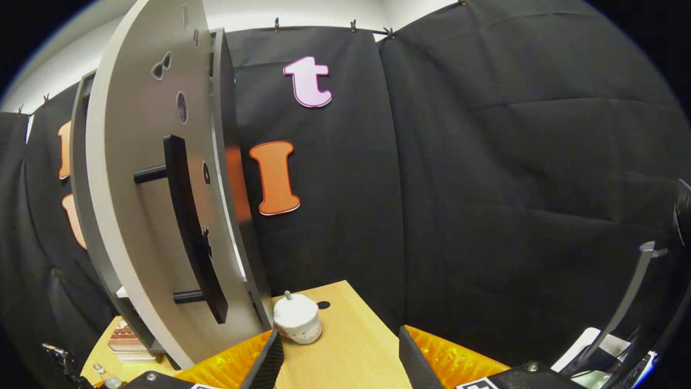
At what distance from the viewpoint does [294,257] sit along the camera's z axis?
3.319ft

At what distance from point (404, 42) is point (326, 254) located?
3.823 ft

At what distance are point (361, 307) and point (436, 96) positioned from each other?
3.021 feet

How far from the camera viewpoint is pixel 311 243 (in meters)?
1.026

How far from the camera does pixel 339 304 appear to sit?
2.698ft

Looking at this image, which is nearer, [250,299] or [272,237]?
[250,299]

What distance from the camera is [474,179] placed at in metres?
0.732

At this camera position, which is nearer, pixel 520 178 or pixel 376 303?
pixel 520 178

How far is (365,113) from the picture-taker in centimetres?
104.1

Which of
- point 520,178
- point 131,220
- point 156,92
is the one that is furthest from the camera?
point 520,178

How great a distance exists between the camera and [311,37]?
0.965m

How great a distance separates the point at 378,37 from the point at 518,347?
1.677 meters

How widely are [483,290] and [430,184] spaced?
492mm

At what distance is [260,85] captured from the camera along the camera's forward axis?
914 mm

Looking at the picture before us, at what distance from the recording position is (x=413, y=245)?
3.441 feet

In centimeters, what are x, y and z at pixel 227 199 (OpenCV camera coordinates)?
(-21.6, 0.7, 41.7)

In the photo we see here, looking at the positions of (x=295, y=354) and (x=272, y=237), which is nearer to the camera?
(x=295, y=354)

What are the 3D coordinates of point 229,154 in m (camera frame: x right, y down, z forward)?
(-0.231, -0.097, 0.452)

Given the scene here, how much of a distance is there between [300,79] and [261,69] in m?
0.180

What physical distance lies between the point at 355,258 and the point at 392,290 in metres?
0.290

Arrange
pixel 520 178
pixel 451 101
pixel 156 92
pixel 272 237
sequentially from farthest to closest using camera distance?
pixel 272 237, pixel 451 101, pixel 520 178, pixel 156 92

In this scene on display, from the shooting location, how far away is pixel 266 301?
542 mm

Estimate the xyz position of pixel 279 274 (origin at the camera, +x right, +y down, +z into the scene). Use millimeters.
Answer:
(-289, 396, 998)
